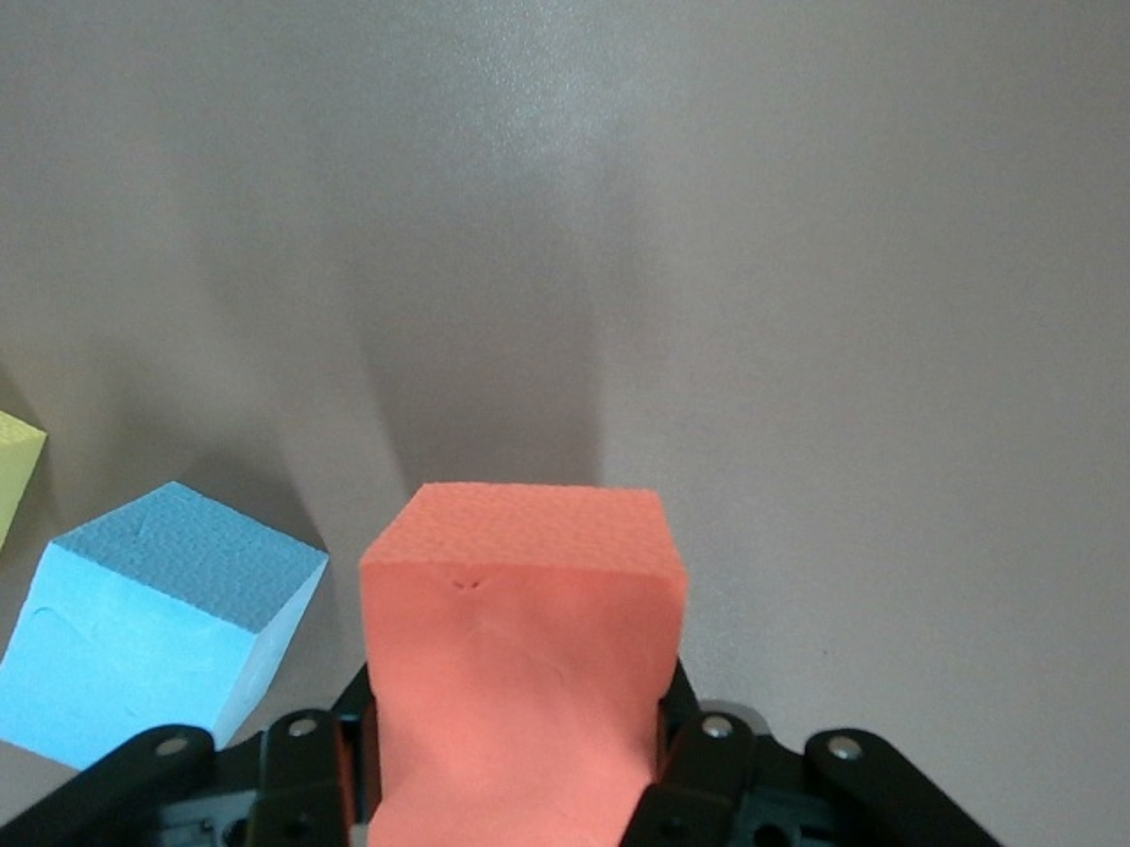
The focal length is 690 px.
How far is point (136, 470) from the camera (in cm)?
23.4
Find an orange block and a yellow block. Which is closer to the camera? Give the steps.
Orange block: pixel (523, 604), depth: about 12.1 cm
Yellow block: pixel (22, 442), depth: about 22.1 cm
Compare the depths: 12.1 < 22.1
Closer to the camera: orange block
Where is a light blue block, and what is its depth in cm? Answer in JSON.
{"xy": [163, 609], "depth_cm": 18.1}
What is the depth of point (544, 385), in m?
0.230
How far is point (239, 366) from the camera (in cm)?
22.8
